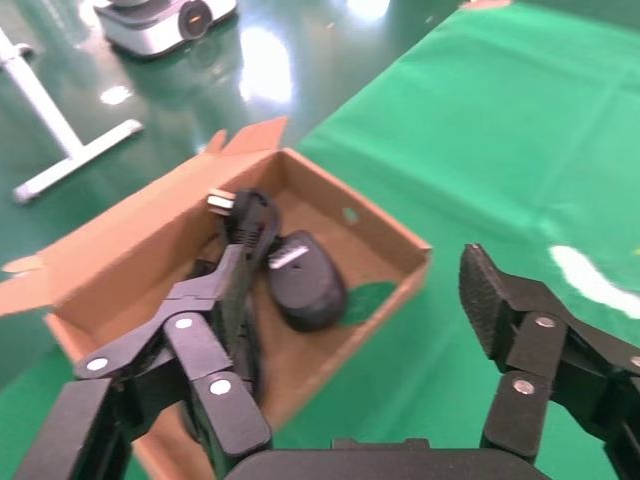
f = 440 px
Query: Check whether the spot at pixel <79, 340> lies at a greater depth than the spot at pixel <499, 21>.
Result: no
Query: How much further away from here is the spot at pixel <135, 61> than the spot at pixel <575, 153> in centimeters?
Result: 167.3 cm
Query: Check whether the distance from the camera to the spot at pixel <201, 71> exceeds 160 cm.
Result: yes
